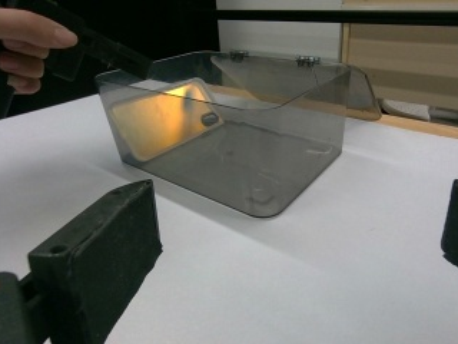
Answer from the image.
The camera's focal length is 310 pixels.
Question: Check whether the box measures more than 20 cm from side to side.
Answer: Yep.

